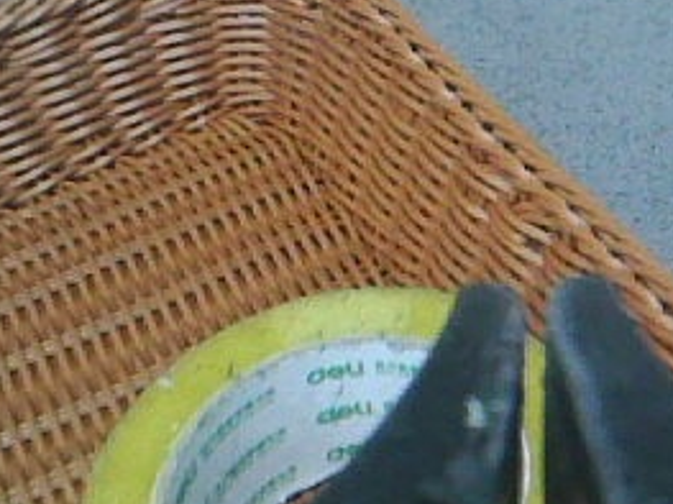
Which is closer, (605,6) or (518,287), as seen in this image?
(518,287)

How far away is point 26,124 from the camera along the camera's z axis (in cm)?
43.7

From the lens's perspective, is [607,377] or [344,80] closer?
[607,377]

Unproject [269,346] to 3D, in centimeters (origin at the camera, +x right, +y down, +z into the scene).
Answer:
(-1.5, 2.2, 31.2)

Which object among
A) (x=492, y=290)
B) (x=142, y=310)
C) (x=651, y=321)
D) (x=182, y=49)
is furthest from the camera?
(x=182, y=49)

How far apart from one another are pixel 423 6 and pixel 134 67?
0.13m

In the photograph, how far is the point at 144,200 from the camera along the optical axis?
430 millimetres

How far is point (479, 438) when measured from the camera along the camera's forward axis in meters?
0.08

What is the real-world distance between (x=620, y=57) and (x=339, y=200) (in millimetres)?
137

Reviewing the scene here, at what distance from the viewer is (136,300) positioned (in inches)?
15.78

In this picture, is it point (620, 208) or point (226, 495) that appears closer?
point (226, 495)

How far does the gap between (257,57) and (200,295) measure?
0.322 ft

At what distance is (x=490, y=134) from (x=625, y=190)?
0.299 ft

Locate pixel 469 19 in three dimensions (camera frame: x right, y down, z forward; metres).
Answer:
(0.053, -0.095, 0.510)

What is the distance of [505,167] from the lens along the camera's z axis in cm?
34.1

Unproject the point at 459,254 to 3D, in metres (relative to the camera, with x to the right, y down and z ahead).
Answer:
(0.035, 0.001, 0.362)

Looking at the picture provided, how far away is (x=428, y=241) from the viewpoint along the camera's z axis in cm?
37.4

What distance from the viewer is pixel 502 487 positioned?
80 millimetres

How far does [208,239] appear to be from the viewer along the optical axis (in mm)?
416

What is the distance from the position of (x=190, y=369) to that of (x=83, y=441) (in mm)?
69

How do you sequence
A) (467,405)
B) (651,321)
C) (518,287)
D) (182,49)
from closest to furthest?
(467,405)
(651,321)
(518,287)
(182,49)

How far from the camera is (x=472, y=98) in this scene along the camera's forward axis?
1.188 ft

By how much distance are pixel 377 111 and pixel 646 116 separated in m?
0.11
